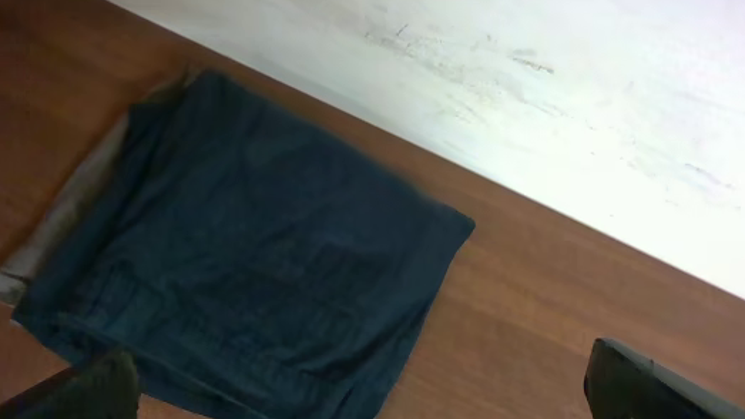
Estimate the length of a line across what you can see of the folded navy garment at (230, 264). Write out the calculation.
True size ≈ 29.9 cm
Edge pixels: (101, 193), (405, 361)
Size in pixels = sqrt((405 - 101)^2 + (361 - 193)^2) = 347 px
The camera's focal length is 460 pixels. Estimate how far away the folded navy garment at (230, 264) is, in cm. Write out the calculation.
Depth = focal length * true size / size in pixels = 460 * 29.9 / 347 = 39.6 cm
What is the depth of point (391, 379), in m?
0.402
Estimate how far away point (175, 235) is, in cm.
37.2
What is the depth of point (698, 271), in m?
0.537
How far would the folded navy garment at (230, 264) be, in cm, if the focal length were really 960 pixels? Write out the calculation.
Depth = focal length * true size / size in pixels = 960 * 29.9 / 347 = 82.7 cm
